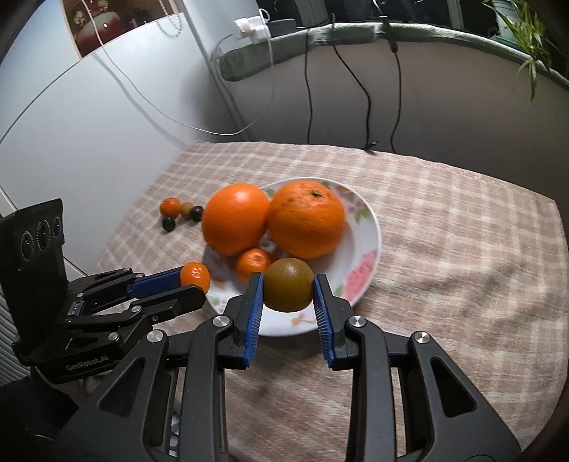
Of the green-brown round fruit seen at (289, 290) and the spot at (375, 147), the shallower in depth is the green-brown round fruit seen at (289, 290).
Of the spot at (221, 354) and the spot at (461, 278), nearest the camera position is the spot at (221, 354).
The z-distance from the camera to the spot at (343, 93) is three hundred seventy-four millimetres.
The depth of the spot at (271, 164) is three hundred forty-nine millimetres.
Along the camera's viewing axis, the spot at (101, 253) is three hundred fifty-one millimetres out.
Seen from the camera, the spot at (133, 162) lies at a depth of four hundred twelve millimetres.
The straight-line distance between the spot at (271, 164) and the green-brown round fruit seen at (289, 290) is two hundred seventy-four millimetres.
